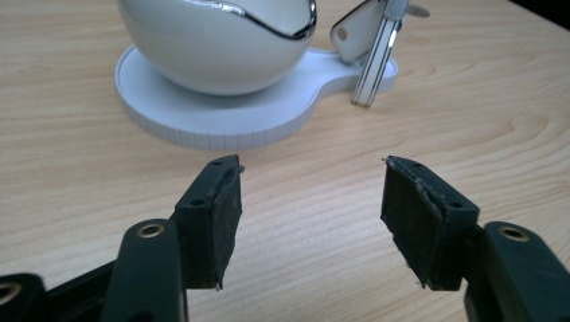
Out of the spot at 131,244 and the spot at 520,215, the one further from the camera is the spot at 520,215.
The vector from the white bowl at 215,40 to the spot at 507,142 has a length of 26.3 cm.
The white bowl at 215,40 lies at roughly 16.4 cm from the camera.
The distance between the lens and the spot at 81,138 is 19.9 cm.
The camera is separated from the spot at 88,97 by 22.7 cm.
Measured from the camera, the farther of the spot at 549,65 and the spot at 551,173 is the spot at 549,65.
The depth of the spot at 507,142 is 26.0 cm.
